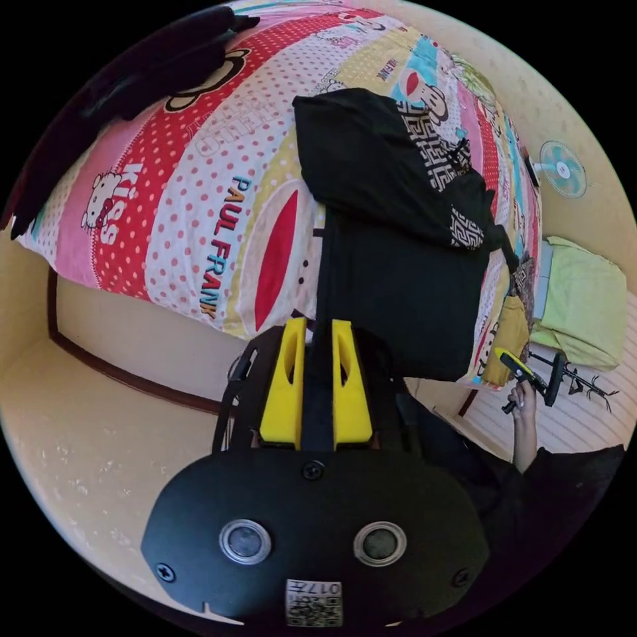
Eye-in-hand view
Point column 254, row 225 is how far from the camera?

15.9 centimetres

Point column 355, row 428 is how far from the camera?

6.3 centimetres

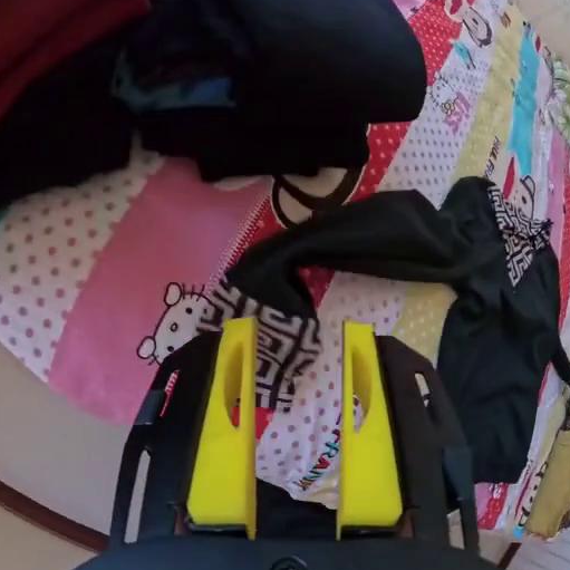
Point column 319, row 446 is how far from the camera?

28.2 centimetres

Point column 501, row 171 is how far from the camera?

45.5 centimetres

